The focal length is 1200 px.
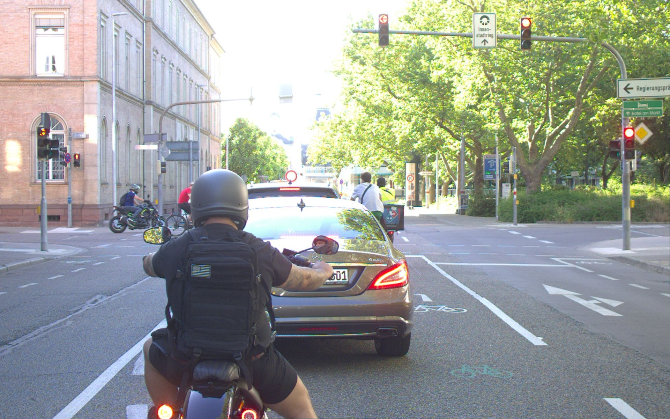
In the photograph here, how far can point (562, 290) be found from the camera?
18.6m

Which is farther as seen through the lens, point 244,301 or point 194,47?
point 194,47

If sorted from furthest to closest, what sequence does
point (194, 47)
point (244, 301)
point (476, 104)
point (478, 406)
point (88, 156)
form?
point (194, 47)
point (476, 104)
point (88, 156)
point (478, 406)
point (244, 301)

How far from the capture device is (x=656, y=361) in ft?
35.6

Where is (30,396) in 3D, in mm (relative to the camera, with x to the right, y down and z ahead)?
(-2279, 1434, 9029)

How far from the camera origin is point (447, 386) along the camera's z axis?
370 inches

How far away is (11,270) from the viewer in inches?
923

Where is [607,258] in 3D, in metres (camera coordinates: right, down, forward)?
(6.39, 1.22, 27.82)

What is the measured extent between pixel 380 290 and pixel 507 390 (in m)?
1.25

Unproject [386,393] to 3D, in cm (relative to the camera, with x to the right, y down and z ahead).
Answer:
(40, 139, 893)

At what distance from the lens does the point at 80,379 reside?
9.79 meters

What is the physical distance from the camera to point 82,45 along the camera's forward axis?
48306 millimetres

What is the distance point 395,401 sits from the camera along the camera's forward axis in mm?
8619

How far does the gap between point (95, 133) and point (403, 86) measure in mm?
31713

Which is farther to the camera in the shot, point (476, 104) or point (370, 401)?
point (476, 104)

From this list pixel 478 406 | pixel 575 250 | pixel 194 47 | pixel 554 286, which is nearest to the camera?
pixel 478 406

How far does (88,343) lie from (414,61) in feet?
211

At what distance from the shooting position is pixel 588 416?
814 cm

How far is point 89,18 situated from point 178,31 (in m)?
19.7

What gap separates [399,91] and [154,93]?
21.3 m

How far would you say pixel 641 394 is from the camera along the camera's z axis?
911 centimetres

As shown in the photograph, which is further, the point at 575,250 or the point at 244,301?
the point at 575,250

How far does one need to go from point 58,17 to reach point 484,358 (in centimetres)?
4055
